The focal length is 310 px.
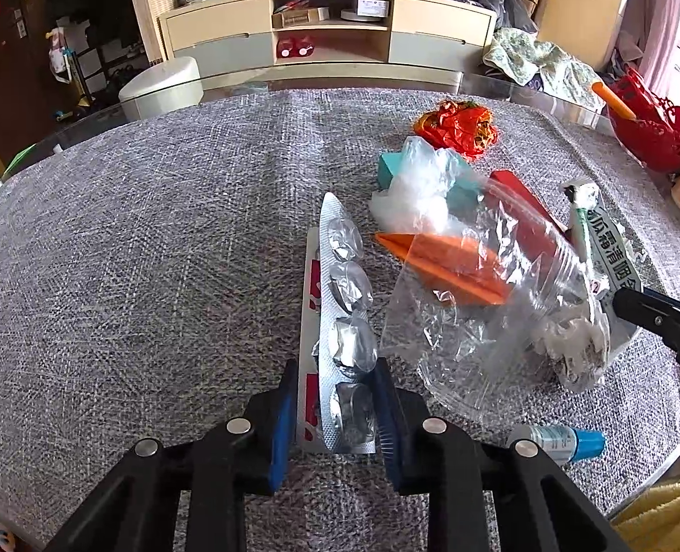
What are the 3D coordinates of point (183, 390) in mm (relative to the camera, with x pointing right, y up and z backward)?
(-71, -51, -120)

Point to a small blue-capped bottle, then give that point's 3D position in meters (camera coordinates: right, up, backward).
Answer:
[563, 442], at (0.101, -0.073, -0.096)

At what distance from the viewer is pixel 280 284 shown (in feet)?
0.495

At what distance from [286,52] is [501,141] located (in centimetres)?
133.7

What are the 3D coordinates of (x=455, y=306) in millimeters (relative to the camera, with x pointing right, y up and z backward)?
(52, -13, -132)

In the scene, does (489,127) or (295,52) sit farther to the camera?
(295,52)

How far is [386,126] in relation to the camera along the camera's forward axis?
24.0cm

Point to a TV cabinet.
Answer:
(327, 33)

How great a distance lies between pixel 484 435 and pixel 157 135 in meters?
0.345

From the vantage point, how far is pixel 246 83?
0.316 m

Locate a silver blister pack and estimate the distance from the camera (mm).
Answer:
(345, 329), 116 mm

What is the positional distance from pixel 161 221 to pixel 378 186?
0.144m

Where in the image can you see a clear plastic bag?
(478, 319)

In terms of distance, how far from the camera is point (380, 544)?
0.284 ft

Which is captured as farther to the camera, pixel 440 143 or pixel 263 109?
pixel 263 109

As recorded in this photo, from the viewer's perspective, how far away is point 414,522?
3.59 inches

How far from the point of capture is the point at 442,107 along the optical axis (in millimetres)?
205

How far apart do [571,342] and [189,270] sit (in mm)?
198

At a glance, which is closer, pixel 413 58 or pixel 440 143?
pixel 440 143

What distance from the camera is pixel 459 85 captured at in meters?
0.323

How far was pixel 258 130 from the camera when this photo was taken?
0.761 ft
